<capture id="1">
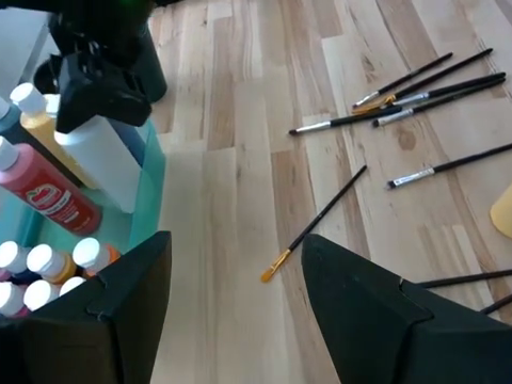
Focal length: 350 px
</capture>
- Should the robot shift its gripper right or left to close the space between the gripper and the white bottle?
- left
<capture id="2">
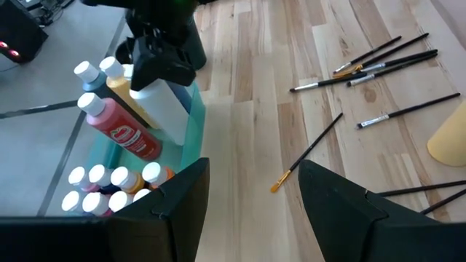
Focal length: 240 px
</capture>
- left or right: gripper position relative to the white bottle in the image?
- right
